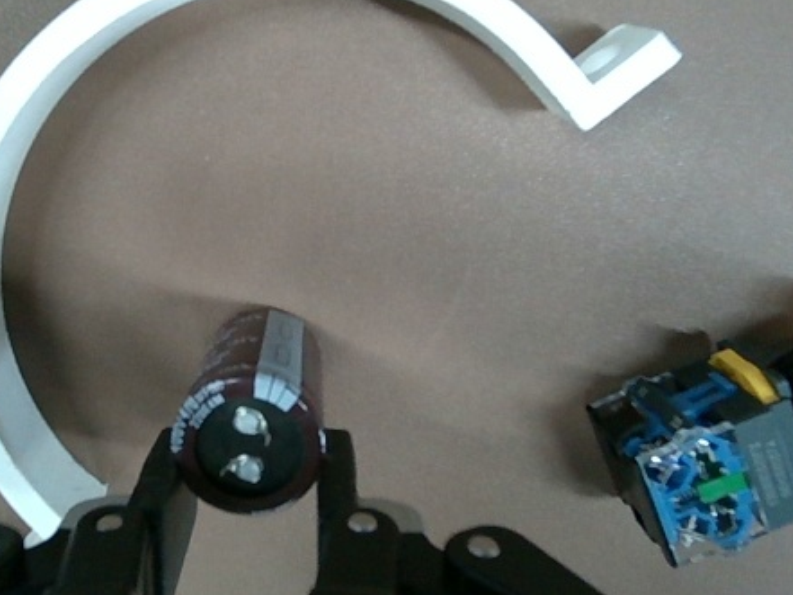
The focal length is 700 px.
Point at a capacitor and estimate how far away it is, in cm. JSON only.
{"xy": [249, 439], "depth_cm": 13.9}
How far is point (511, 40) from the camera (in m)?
0.140
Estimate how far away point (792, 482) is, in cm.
16.2
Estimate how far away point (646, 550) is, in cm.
19.8
